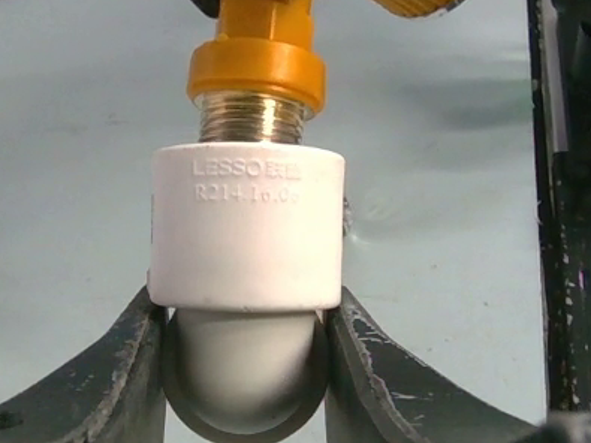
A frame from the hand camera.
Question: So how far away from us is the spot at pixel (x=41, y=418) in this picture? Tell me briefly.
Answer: Measured from the camera, the spot at pixel (x=41, y=418) is 7.4cm away.

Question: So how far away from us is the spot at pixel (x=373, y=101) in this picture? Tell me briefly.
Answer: Measured from the camera, the spot at pixel (x=373, y=101) is 58.4cm away.

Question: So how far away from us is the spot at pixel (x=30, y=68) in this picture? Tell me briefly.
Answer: Measured from the camera, the spot at pixel (x=30, y=68) is 74.2cm away.

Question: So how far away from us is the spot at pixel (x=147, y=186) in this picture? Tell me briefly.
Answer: Measured from the camera, the spot at pixel (x=147, y=186) is 58.2cm away.

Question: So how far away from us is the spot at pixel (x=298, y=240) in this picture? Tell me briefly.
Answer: Measured from the camera, the spot at pixel (x=298, y=240) is 11.3cm away.

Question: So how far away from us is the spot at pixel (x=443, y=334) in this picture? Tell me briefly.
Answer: Measured from the camera, the spot at pixel (x=443, y=334) is 43.3cm away.

